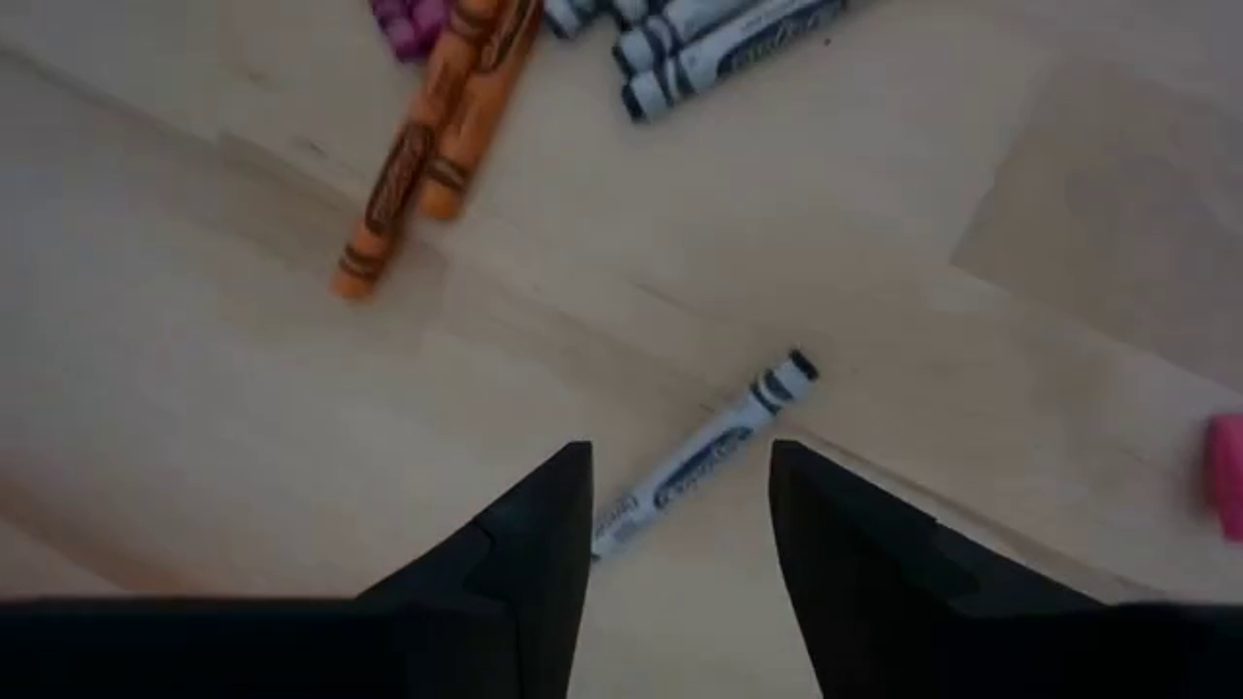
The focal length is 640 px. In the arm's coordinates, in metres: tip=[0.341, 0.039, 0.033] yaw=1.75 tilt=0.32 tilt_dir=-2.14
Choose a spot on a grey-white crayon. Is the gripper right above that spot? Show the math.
Grey-white crayon: at (783, 385)
Spot straight below the gripper: (712, 403)
Error right in the image ≈ 0.016 m
Error up in the image ≈ 0.006 m
Image right, in the arm's axes = (cos(yaw), sin(yaw)) = (cos(1.75), sin(1.75)) = (-0.178, 0.984)
Image up, in the arm's axes = (-sin(yaw), cos(yaw)) = (-0.984, -0.178)
Move = error right · image right + error up · image up = 0.016 · (-0.178, 0.984) + 0.006 · (-0.984, -0.178) = (-0.009, 0.015) m
New position = tip + move = (0.341, 0.039) + (-0.009, 0.015) = (0.332, 0.054) m
Length of the move = √((-0.009)² + 0.015²) = 0.017 m
Lined up (within 0.02 m)? 0.017 < 0.02, so yes
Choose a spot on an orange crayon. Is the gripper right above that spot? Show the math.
Orange crayon: at (369, 245)
Spot straight below the gripper: (712, 403)
Error right in the image ≈ -0.084 m
Error up in the image ≈ 0.038 m
Image right, in the arm's axes = (cos(yaw), sin(yaw)) = (cos(1.75), sin(1.75)) = (-0.178, 0.984)
Image up, in the arm's axes = (-sin(yaw), cos(yaw)) = (-0.984, -0.178)
Move = error right · image right + error up · image up = -0.084 · (-0.178, 0.984) + 0.038 · (-0.984, -0.178) = (-0.022, -0.089) m
New position = tip + move = (0.341, 0.039) + (-0.022, -0.089) = (0.319, -0.050) m
Length of the move = √((-0.022)² + (-0.089)²) = 0.092 m
Lined up (within 0.02 m)? 0.092 ≥ 0.02, so no
